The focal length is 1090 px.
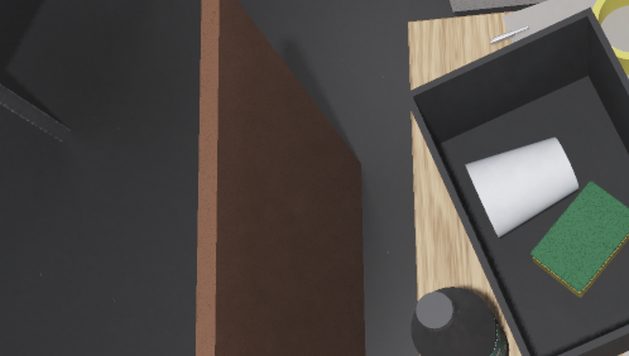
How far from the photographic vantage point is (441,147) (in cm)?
122.0

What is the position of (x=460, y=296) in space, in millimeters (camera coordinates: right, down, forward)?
(130, 105, 964)

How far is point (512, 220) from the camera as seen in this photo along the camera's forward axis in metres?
1.12

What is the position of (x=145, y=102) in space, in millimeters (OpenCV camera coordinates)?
(-307, -137, 2014)

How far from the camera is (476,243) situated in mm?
1013

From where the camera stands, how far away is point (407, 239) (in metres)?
1.83

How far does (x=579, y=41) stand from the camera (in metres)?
1.09

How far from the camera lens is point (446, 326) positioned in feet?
2.88

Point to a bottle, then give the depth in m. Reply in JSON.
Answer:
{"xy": [460, 336], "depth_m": 0.933}

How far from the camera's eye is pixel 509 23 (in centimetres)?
124.1

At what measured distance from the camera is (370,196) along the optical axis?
186.2 centimetres
